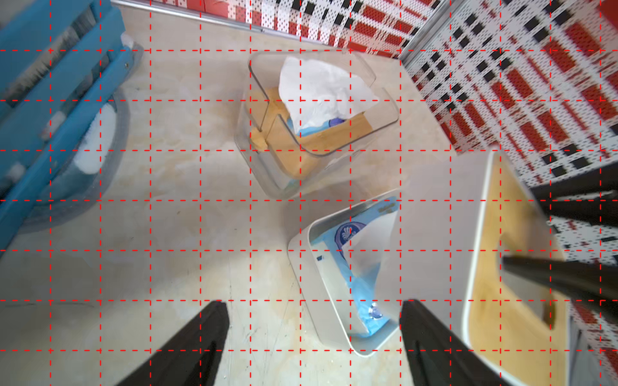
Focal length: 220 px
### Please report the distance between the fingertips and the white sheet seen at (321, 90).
23.6 cm.

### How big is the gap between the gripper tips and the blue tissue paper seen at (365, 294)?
13.4 cm.

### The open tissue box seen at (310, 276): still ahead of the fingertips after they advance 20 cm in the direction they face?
No.

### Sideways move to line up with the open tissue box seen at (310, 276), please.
0.2 cm left.

